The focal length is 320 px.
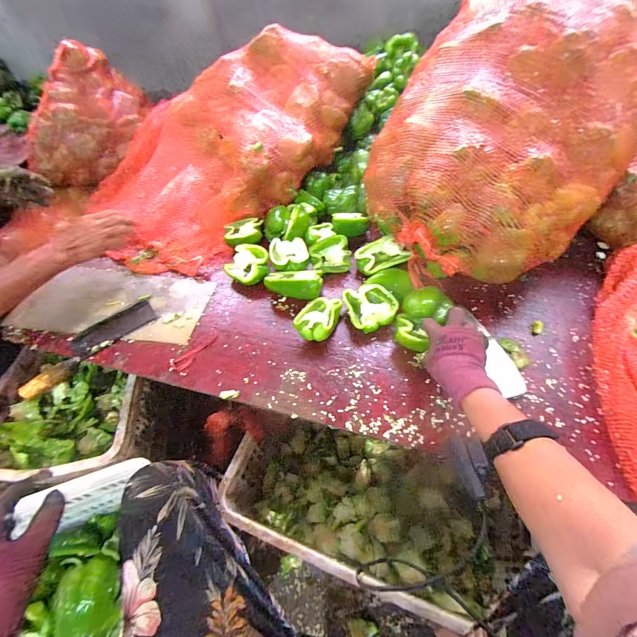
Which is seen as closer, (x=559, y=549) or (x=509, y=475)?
(x=559, y=549)

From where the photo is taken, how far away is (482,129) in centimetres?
54.3

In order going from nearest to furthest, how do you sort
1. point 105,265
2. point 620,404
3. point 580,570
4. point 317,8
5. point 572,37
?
point 580,570 → point 620,404 → point 572,37 → point 105,265 → point 317,8

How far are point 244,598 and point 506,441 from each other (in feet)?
1.116

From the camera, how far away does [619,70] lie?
0.527 meters

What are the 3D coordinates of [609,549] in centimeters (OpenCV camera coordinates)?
(22.0, 17.5, 23.8)

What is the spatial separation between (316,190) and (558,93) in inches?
20.98

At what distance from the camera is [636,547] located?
0.750 ft

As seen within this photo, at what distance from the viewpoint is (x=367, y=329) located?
59.1 cm

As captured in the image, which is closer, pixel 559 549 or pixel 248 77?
pixel 559 549

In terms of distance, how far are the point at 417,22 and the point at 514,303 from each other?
0.893 m

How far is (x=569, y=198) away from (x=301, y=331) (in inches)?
20.12

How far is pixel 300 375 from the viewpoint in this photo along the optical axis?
0.563 metres

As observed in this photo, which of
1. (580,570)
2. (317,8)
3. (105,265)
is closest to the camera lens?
(580,570)

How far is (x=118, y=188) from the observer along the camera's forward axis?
1.345m

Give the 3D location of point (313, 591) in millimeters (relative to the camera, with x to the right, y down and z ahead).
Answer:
(-10, 577, 666)

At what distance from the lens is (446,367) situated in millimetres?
436

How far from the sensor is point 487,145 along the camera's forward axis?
538 millimetres

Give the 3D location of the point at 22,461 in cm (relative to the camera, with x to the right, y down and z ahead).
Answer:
(-64.9, 31.2, 69.0)

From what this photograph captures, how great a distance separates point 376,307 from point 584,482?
0.383 meters

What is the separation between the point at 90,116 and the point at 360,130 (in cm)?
96.4

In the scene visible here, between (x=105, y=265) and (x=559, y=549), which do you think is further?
(x=105, y=265)

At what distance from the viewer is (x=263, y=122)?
776mm
